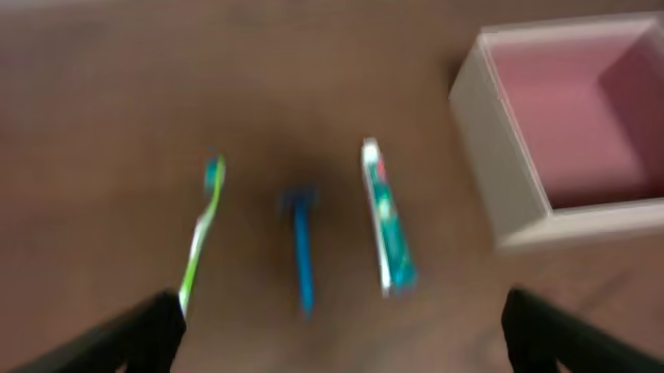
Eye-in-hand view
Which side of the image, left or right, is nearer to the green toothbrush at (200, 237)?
Left.
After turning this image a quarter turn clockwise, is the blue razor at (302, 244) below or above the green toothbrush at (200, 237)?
Below.
